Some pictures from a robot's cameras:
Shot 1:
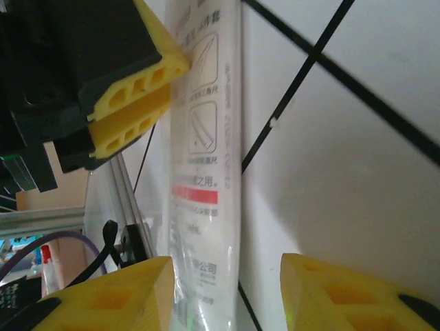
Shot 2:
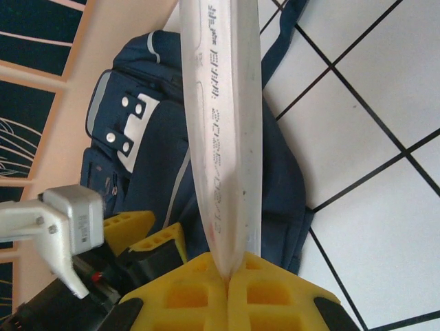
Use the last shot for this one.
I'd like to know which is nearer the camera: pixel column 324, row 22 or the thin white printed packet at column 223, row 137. thin white printed packet at column 223, row 137
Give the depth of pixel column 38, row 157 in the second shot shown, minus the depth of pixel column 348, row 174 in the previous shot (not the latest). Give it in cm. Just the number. 58.5
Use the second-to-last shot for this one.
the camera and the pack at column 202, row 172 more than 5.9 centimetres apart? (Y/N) Y
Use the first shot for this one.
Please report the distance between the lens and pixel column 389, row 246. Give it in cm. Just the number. 7.5
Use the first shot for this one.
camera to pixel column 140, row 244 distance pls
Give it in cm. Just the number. 25.4
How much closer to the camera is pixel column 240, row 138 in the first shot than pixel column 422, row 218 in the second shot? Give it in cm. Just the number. 6.5
